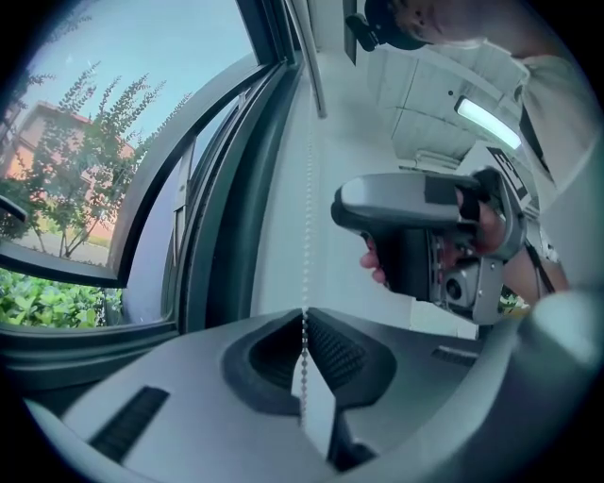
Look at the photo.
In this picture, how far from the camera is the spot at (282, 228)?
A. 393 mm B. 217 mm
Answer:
B
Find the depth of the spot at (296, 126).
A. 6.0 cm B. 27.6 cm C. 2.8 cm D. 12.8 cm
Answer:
B
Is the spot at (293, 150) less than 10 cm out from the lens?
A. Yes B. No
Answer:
B
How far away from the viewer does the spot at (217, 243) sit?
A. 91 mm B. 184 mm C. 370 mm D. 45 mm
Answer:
B
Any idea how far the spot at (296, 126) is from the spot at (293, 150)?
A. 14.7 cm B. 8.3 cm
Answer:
B
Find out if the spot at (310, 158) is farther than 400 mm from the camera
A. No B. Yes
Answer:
A
